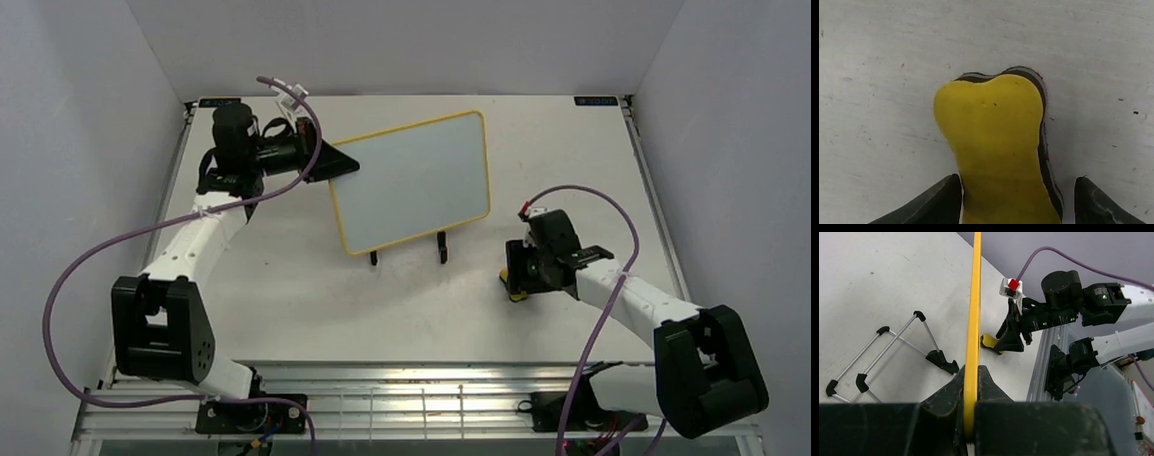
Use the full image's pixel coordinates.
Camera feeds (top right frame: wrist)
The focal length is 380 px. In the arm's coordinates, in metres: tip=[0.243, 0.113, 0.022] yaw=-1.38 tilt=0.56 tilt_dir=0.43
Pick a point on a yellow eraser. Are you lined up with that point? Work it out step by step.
Yellow eraser: pixel (1001, 162)
Going straight down, the gripper lands at: (1016, 186)
Gap right in the picture ≈ -0.004 m
Gap up in the picture ≈ 0.013 m
Picture right, in the arm's axes = (cos(yaw), sin(yaw)) = (cos(-1.38), sin(-1.38)) = (0.190, -0.982)
Picture up, in the arm's axes = (-sin(yaw), cos(yaw)) = (0.982, 0.190)
Move = gap right × picture right + gap up × picture up = -0.004 × (0.190, -0.982) + 0.013 × (0.982, 0.190) = (0.012, 0.006) m
Target = tip + move = (0.243, 0.113) + (0.012, 0.006) = (0.255, 0.119) m
Distance to move = √(0.012² + 0.006²) = 0.013 m
Lined up (within 0.02 m)? 0.013 < 0.02, so yes
